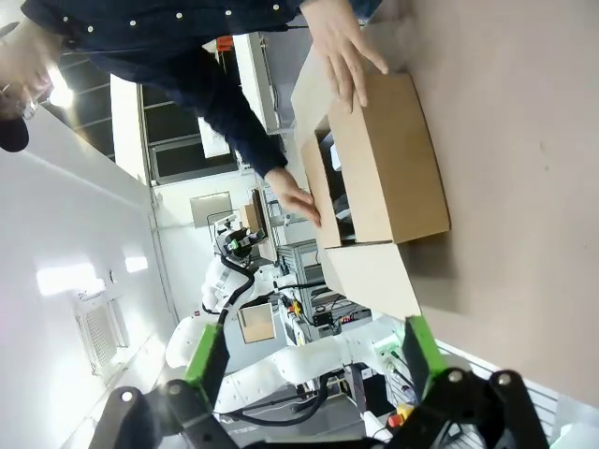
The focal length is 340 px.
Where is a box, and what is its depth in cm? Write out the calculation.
Position in the image: (396, 198)
Endpoints: (356, 97), (386, 242)
Size in pixels = sqrt((386 - 356)**2 + (242 - 97)**2) = 148 px
True size ~ 20.5 cm
Depth = focal length * true size / size in pixels = 340 * 20.5 / 148 = 47.1 cm
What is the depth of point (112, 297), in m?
2.867
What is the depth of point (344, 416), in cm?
390.0
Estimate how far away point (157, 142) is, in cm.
505.6
